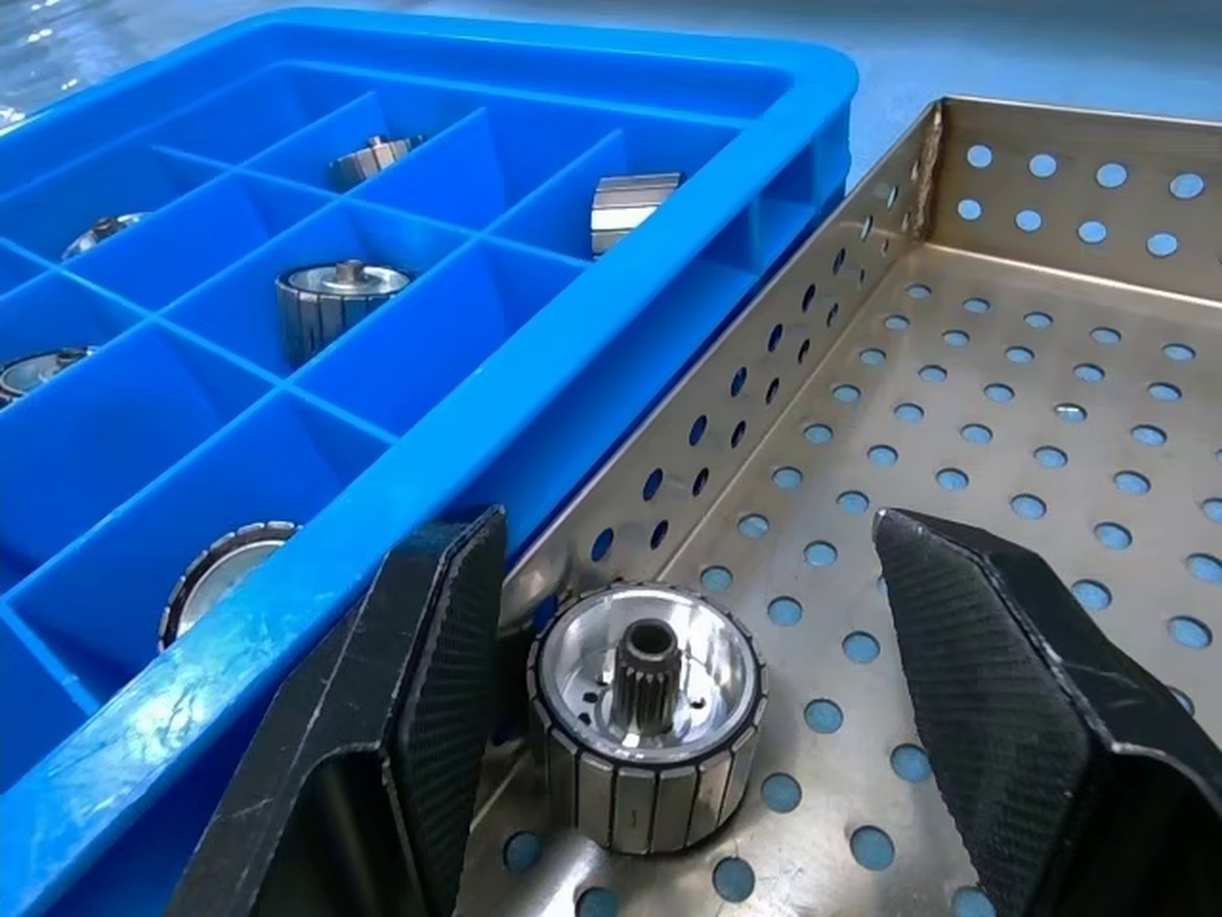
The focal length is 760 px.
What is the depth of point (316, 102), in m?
0.262
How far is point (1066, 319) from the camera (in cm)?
18.3
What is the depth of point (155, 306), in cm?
20.3
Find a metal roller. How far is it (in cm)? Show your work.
Position in the image: (646, 682)
Edge pixels: (647, 585), (647, 853)
Apparent size = 853 − 585 = 268 px
True size ≈ 3.9 cm
Depth = focal length × true size ÷ apparent size = 760 × 3.9 ÷ 268 = 11.1 cm
